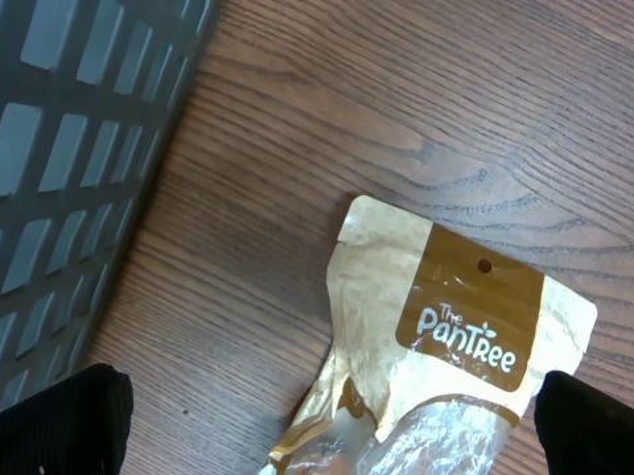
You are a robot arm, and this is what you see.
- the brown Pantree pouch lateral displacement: 6.4 cm right
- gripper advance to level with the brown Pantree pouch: 9.9 cm
